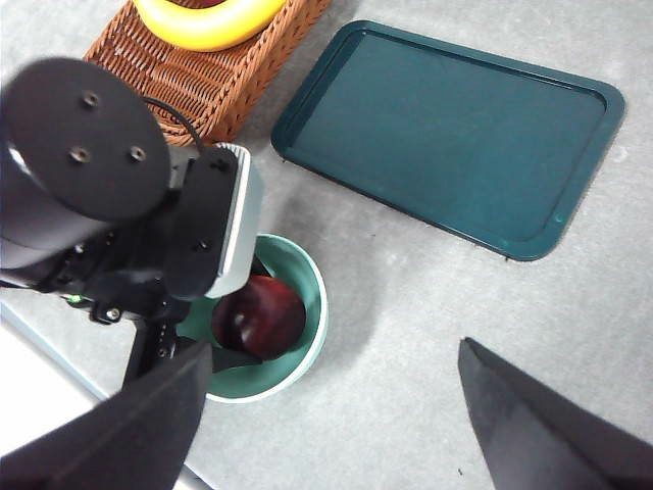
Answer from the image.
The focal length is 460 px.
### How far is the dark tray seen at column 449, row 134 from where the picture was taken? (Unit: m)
0.388

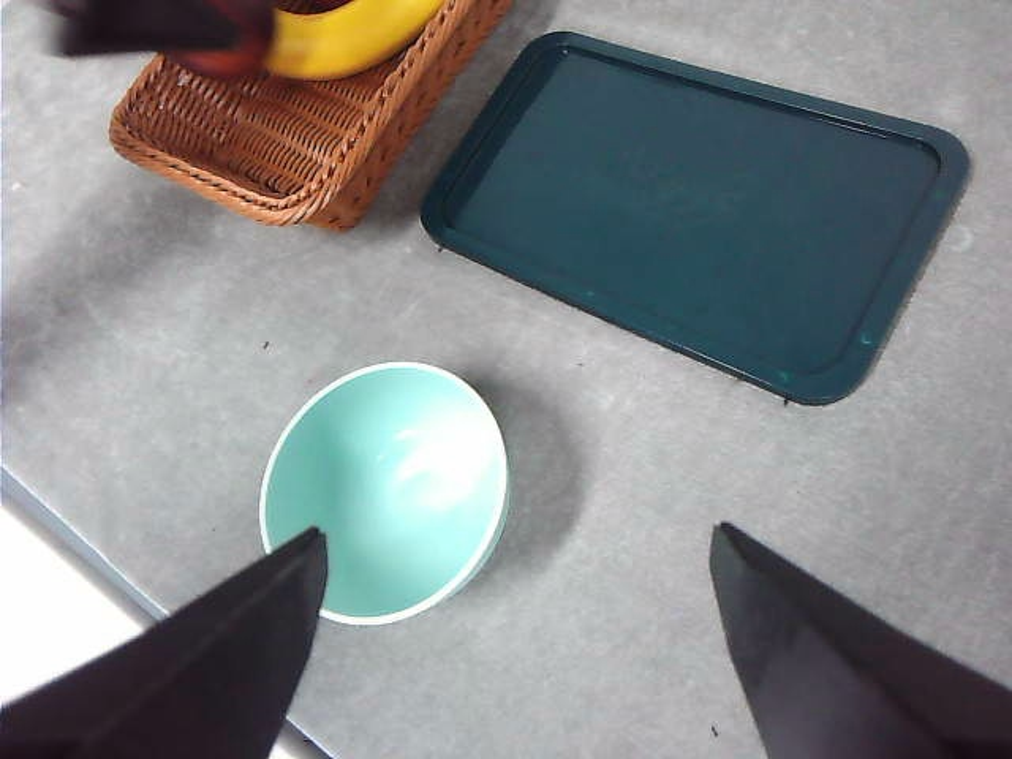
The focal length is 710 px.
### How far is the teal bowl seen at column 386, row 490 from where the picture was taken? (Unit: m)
0.379

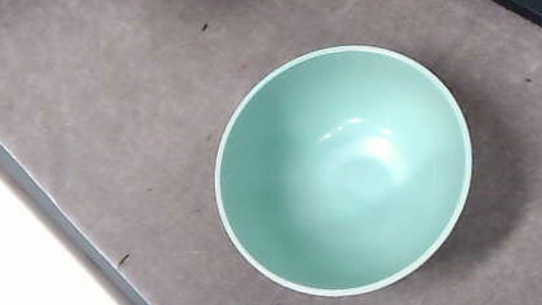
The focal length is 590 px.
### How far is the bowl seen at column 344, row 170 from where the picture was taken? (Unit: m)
0.324

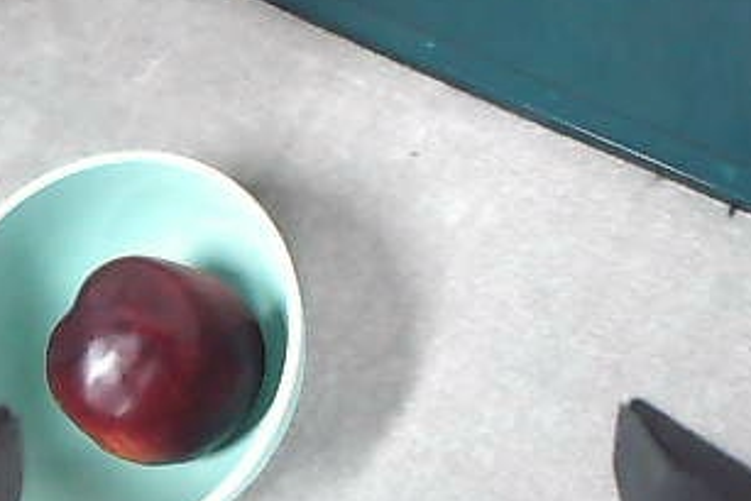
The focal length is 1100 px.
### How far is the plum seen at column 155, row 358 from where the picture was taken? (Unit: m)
0.311

